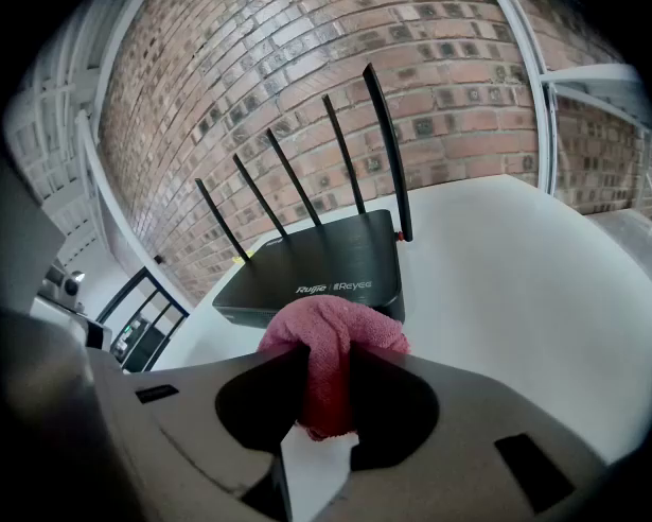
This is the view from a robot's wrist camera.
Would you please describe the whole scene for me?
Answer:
A gripper holds a pink cloth in front of a black router with several upright antennas, which sits on a white surface. Behind it is a brick wall with white metal framework, and the wide-angle lens makes the scene look curved.
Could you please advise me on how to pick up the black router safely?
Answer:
Please hold it by its main body rather than its antennas, which could bend or snap.
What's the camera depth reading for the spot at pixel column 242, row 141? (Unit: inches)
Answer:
Looks like 16.2 inches.
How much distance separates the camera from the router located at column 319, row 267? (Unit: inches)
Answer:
Looks like 6.8 inches.
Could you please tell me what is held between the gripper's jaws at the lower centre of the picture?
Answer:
A pink cloth.
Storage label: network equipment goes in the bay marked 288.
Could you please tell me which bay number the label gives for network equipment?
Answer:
The label says network equipment goes in bay 288.
